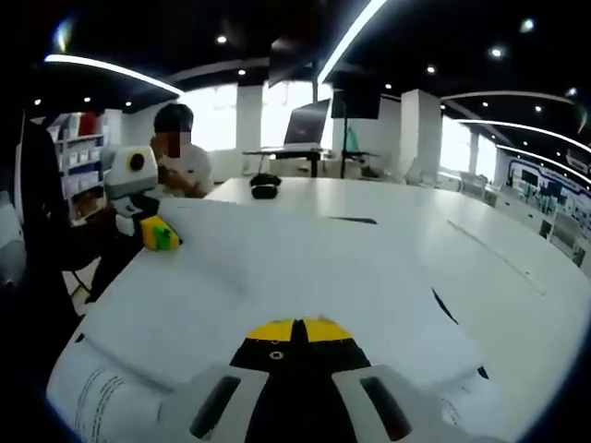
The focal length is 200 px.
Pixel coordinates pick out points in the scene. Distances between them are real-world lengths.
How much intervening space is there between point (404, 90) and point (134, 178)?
5224mm

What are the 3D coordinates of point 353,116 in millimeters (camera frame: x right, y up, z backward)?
(555, 1123, -1699)

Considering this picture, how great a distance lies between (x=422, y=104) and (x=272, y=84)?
13.205 feet

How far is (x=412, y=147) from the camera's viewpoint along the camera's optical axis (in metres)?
3.551

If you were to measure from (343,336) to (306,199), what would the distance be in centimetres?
39.1

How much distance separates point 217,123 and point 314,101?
163.44 inches

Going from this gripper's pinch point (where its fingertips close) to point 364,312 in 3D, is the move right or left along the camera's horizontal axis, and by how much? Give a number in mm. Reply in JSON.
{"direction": "right", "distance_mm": 40}

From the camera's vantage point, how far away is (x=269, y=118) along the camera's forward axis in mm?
3979

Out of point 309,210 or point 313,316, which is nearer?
point 313,316

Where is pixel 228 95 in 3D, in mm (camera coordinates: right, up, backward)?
(-1664, 3151, -3669)

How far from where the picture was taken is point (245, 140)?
13.577 ft

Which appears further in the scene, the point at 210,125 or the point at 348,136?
the point at 210,125

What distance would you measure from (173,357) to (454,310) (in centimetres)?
23.1

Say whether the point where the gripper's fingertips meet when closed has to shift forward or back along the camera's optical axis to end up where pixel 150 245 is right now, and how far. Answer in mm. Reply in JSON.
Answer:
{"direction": "forward", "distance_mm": 22}

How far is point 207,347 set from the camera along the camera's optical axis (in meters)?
0.097

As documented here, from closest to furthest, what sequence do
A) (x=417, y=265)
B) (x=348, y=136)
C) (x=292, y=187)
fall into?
(x=417, y=265) → (x=292, y=187) → (x=348, y=136)

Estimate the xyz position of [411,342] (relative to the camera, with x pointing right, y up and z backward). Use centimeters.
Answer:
(7.8, -8.0, -10.1)

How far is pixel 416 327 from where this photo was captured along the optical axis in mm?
114

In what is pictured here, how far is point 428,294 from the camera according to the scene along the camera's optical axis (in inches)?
5.85

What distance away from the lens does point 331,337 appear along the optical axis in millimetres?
87

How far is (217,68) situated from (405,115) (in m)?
4.320

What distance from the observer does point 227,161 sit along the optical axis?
4.280m

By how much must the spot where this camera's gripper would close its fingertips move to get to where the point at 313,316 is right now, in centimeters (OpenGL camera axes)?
(0.0, -1.0, -0.7)

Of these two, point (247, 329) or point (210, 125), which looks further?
point (210, 125)

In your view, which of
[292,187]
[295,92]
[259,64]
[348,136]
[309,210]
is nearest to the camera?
[309,210]

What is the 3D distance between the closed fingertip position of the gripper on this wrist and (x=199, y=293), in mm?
96

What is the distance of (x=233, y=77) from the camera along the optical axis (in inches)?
133.39
